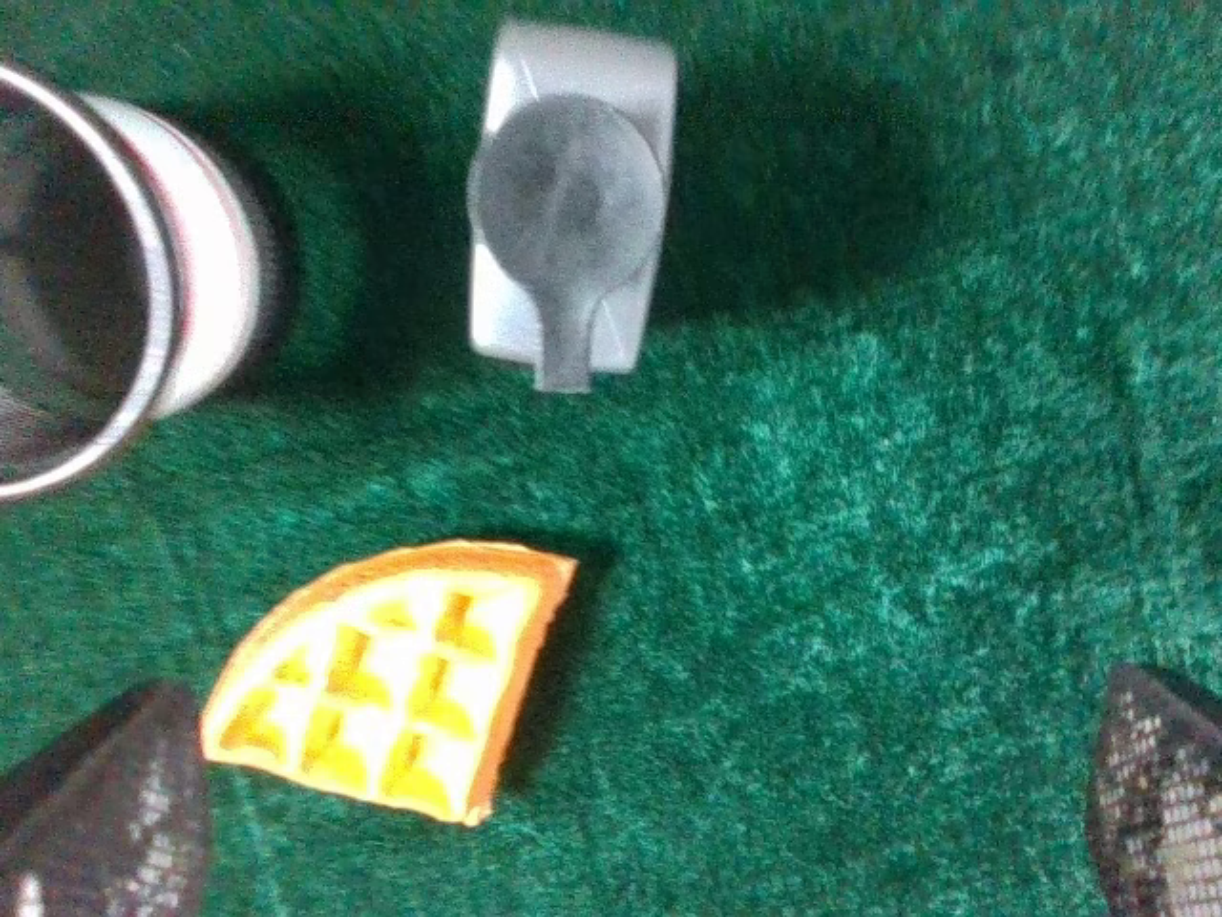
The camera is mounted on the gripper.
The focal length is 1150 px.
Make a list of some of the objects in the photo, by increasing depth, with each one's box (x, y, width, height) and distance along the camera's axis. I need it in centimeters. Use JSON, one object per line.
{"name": "yellow toy waffle", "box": [202, 543, 375, 282], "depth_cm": 31.4}
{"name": "metal cup", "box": [0, 63, 275, 439], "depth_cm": 31.6}

